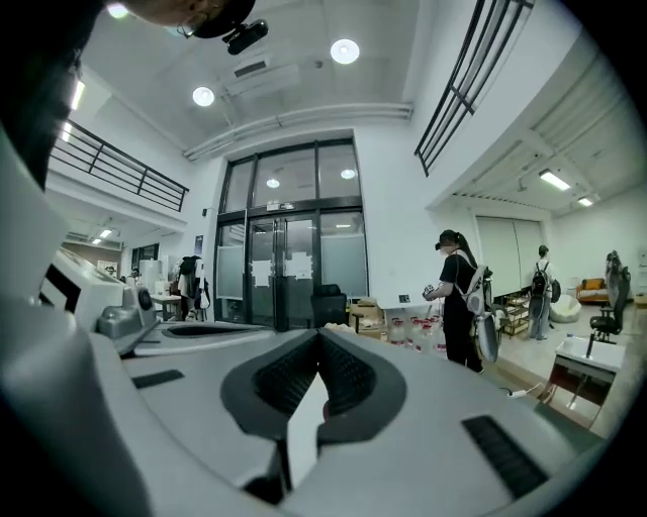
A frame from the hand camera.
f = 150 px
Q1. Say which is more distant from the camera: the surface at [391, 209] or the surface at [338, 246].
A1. the surface at [338, 246]

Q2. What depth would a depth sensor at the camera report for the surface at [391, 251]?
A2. approximately 8.4 ft

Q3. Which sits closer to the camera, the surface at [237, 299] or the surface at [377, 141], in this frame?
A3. the surface at [377, 141]

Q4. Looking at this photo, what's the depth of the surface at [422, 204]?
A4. approximately 8.4 ft

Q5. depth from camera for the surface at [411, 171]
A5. approximately 8.6 ft

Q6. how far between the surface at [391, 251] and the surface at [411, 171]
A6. approximately 5.8 ft

